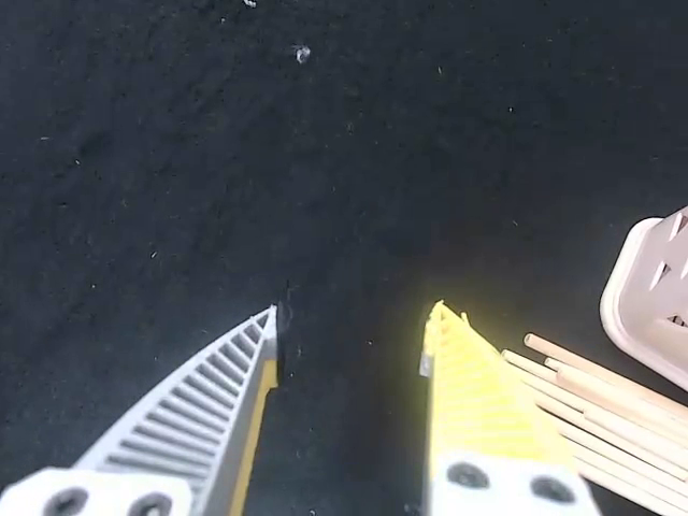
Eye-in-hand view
What is the distance between the camera and the spot at pixel (x=169, y=201)? Report lengths in meters. Leave out the unit.
0.217
In this image, which is closer: the spot at pixel (x=146, y=318) or the spot at pixel (x=581, y=231)?
spot at pixel (x=146, y=318)
0.4 metres — is the spot at pixel (x=675, y=399) closer than that to the camera? Yes or no?
yes
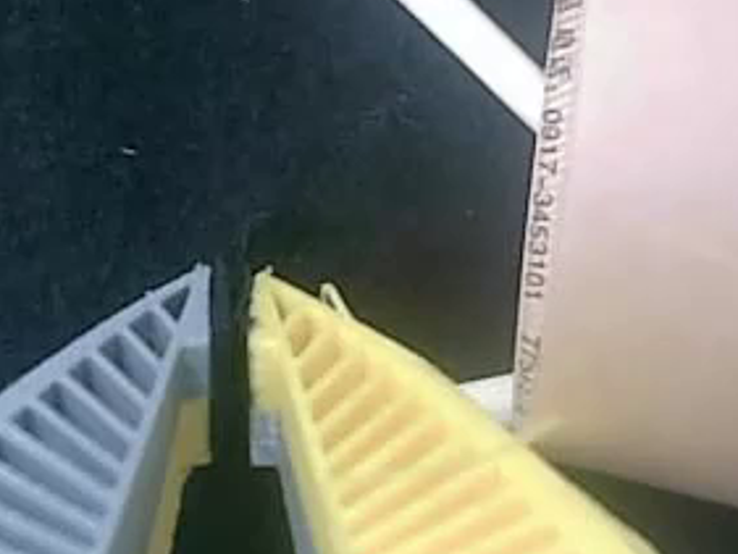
What is the distance between the camera and the spot at pixel (x=521, y=3)? Report lengths in meters. Leave out the unit.
0.136
0.3 metres — is the spot at pixel (x=321, y=45) closer than that to the camera? Yes or no?
yes
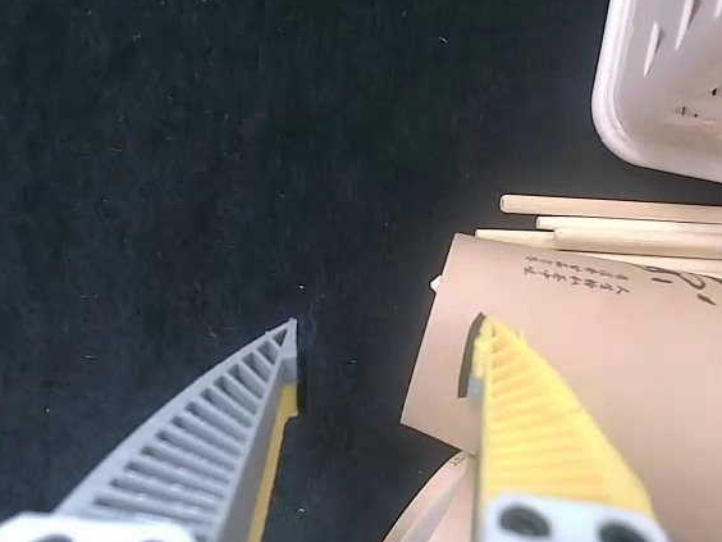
What is the distance between the camera and the spot at pixel (x=543, y=26)? Report lengths in meters. Leave out the unit.
0.184
0.083 metres — is the spot at pixel (x=223, y=192) closer than that to the camera? Yes or no?
no
